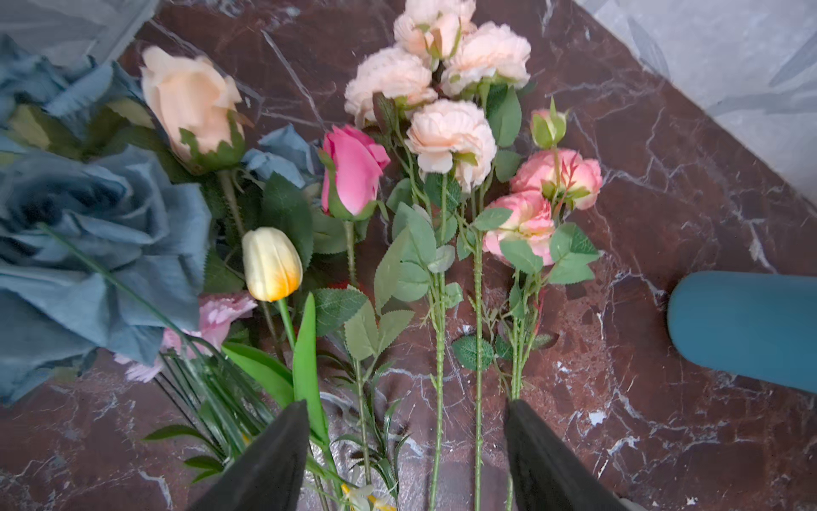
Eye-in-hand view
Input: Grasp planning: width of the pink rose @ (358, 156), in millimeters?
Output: 36
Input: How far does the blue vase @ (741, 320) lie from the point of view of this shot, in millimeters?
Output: 261
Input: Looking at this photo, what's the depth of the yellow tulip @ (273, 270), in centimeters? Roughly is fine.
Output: 18
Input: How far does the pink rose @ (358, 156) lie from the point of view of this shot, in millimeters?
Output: 184
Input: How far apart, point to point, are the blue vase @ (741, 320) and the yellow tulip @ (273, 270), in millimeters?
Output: 402
